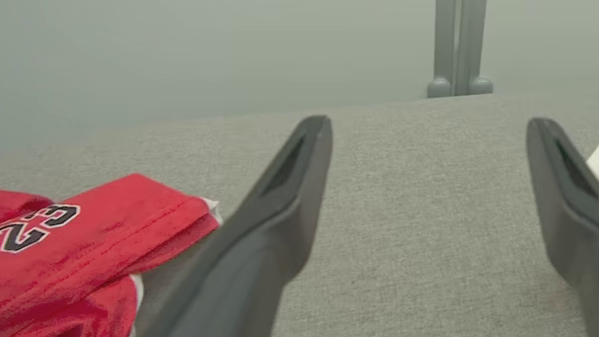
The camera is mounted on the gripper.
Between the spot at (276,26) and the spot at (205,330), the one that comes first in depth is the spot at (205,330).
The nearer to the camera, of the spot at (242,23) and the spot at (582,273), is the spot at (582,273).
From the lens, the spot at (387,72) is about 76 cm away.
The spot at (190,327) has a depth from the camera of 7 cm.
